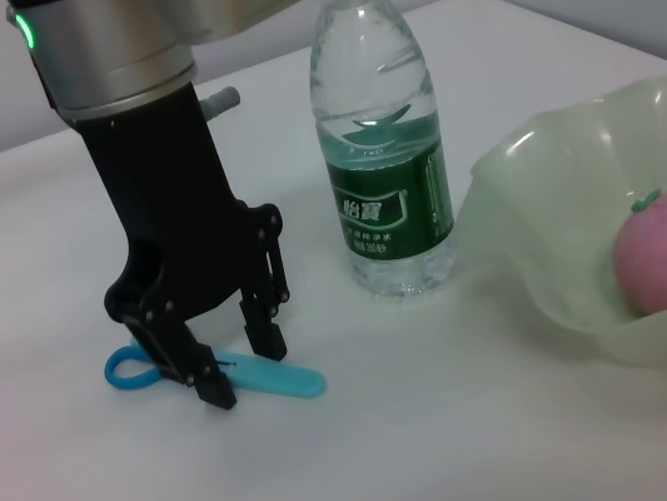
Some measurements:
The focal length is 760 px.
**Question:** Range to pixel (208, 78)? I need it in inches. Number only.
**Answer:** 30.2

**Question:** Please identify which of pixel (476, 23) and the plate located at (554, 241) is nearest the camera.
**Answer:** plate located at (554, 241)

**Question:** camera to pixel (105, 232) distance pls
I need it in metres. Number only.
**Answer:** 0.533

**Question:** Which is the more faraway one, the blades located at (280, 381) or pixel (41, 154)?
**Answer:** pixel (41, 154)

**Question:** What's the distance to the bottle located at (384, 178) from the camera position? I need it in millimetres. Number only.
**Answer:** 358

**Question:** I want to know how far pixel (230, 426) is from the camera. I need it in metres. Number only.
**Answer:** 0.352

